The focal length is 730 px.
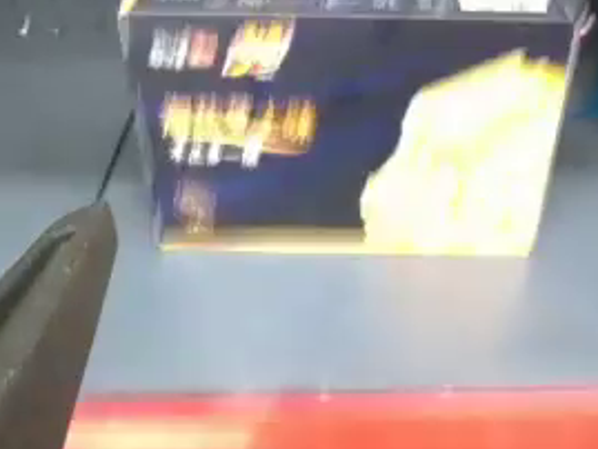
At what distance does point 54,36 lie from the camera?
518mm

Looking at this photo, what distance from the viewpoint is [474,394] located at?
0.254 m

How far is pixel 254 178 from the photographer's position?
11.99 inches

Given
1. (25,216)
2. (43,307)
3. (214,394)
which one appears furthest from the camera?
(25,216)

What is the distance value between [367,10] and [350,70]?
0.90 inches

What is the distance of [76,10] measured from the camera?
50.9cm

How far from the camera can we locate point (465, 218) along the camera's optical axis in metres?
0.305

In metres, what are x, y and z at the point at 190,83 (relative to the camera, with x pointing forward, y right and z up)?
(0.284, -0.041, 0.054)

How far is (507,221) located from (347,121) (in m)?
0.082

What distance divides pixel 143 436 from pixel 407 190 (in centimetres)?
14.1

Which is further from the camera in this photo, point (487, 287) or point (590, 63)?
point (590, 63)

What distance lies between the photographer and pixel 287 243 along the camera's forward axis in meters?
0.320

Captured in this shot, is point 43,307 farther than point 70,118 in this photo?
No

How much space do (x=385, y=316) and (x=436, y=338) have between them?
2.3 centimetres

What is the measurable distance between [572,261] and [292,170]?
0.128m

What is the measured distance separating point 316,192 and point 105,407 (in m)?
0.119

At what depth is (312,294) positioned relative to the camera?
297mm

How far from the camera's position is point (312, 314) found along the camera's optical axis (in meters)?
0.287

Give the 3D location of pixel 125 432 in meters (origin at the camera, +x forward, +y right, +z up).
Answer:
(0.253, -0.060, -0.072)

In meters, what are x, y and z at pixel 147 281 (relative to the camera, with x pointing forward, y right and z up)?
(0.308, -0.063, -0.024)

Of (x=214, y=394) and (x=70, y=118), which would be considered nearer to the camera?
(x=214, y=394)

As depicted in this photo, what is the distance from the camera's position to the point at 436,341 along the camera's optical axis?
27.2 centimetres

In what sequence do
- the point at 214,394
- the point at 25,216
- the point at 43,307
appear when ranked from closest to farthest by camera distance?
1. the point at 43,307
2. the point at 214,394
3. the point at 25,216
